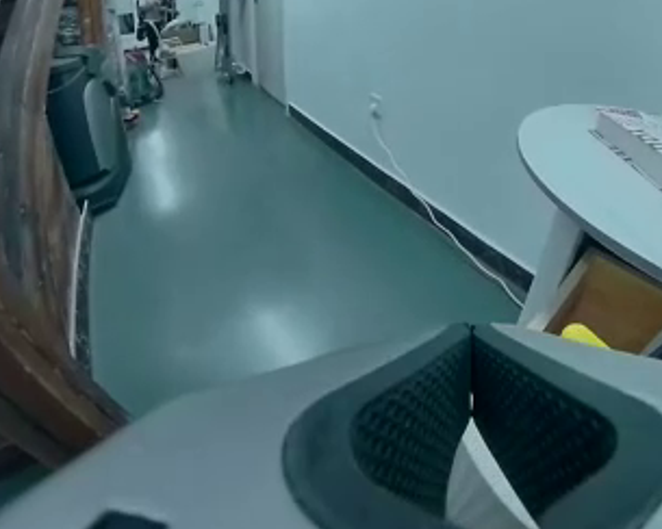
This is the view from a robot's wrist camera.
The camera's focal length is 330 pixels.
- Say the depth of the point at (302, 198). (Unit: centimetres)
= 156.7
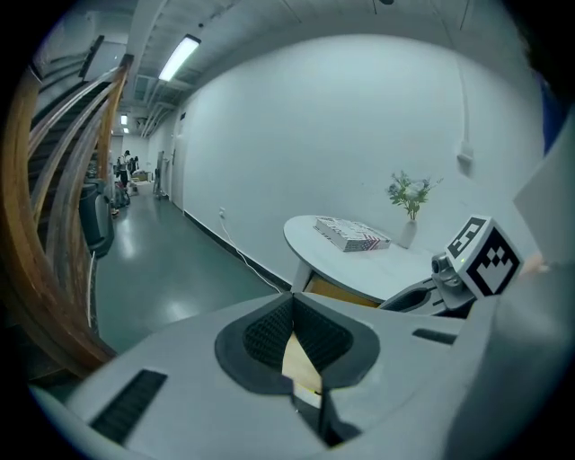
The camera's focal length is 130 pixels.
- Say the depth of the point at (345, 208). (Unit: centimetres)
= 74.3
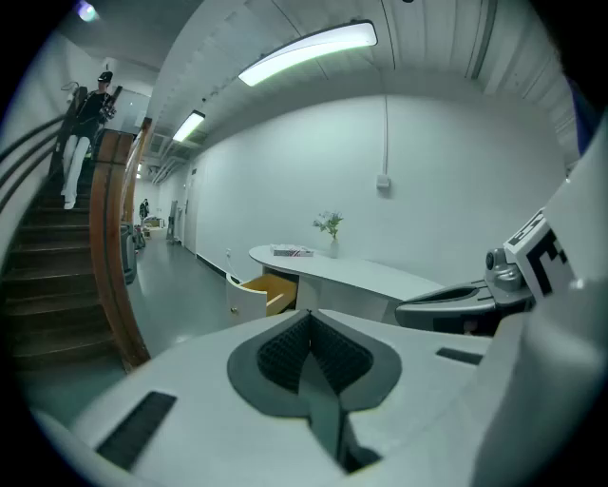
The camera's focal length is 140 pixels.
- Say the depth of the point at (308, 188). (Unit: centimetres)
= 119.4
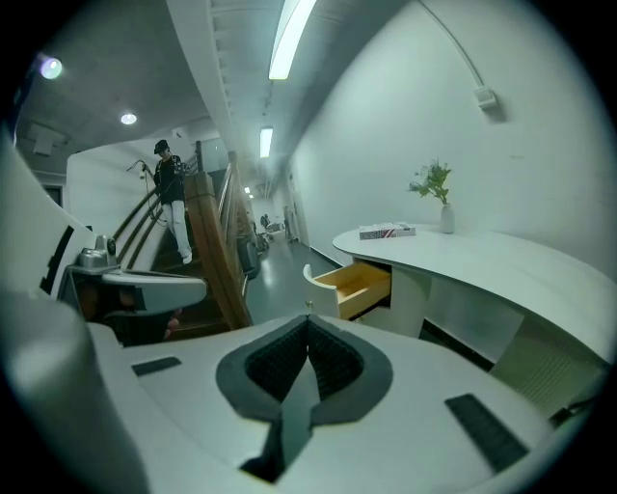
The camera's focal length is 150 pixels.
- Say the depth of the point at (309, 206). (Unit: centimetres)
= 254.4
